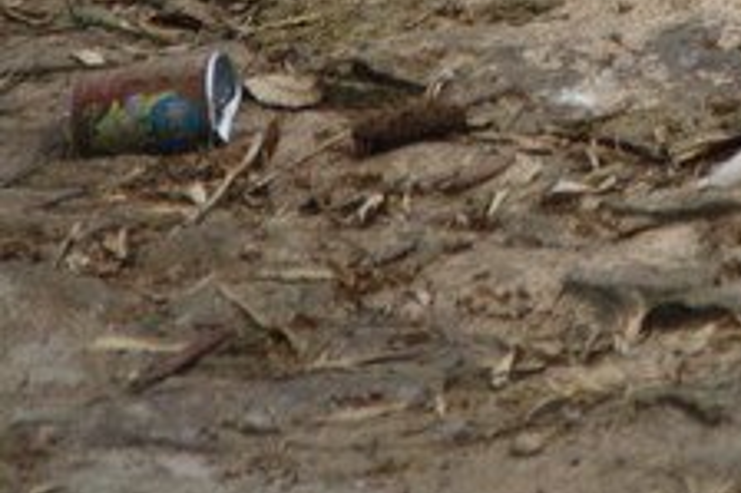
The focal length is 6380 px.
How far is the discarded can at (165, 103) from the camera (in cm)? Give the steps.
Edge pixels: (68, 128), (243, 93)
Actual span ≈ 22.8 cm
Span in pixels = sqrt((243 - 68)^2 + (128 - 93)^2) = 178 px
Depth = focal length * actual span / span in pixels = 6380 * 22.8 / 178 = 817.2 cm
